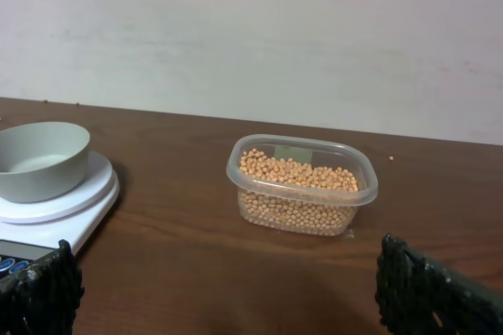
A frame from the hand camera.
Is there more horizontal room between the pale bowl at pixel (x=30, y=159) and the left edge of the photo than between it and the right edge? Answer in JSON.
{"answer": "no"}
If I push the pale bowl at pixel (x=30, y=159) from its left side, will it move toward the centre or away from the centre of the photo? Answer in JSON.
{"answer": "toward the centre"}
